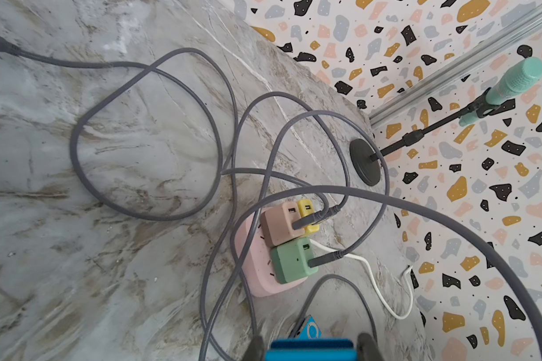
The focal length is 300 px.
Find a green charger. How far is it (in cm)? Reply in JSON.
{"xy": [293, 255], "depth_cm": 33.0}
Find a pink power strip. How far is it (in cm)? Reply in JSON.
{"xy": [264, 285], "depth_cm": 33.3}
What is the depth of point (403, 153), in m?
0.837
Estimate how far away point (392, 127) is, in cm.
87.7
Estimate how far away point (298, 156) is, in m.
0.526
